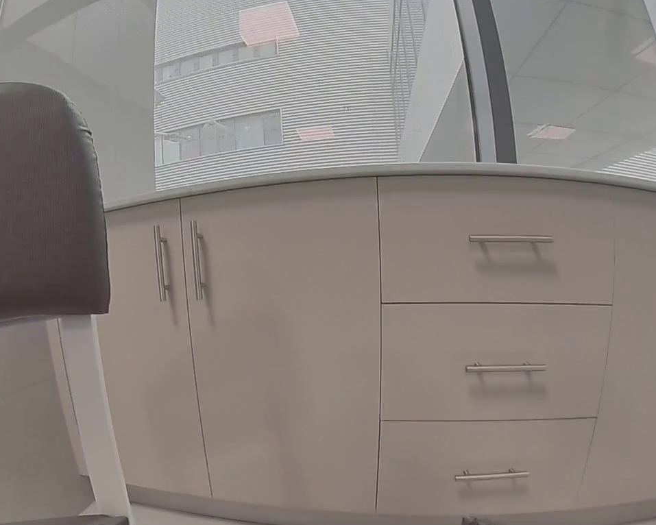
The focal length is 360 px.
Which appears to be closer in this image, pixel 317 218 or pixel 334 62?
pixel 317 218

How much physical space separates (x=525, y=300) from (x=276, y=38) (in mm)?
1268

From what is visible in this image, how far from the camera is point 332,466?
2.088 feet

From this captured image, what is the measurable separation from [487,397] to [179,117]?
1458 mm

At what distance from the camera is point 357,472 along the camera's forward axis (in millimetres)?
630

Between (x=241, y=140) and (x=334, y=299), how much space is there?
38.34 inches

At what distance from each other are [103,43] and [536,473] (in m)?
1.686

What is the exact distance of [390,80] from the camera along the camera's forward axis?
1.305 m

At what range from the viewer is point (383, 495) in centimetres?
62.4

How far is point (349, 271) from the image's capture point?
25.05 inches

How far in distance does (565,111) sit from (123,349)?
5.168ft

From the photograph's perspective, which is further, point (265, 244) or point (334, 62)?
point (334, 62)

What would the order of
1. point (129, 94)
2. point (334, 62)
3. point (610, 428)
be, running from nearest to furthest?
point (610, 428) → point (129, 94) → point (334, 62)

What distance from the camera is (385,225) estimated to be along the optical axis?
63.0 centimetres

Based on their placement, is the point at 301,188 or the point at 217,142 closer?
the point at 301,188

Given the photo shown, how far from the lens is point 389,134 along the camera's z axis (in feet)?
4.280

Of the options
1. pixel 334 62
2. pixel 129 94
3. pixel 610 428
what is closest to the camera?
pixel 610 428

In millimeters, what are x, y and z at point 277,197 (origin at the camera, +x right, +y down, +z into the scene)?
(-90, -120, 652)

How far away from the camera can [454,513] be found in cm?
60.6

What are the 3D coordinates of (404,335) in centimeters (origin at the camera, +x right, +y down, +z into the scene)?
(13.7, 12.6, 62.3)

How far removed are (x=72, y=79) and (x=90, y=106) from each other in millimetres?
106

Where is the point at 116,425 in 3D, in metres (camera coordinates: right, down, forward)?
(-0.508, 0.371, 0.695)

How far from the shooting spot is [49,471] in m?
0.609
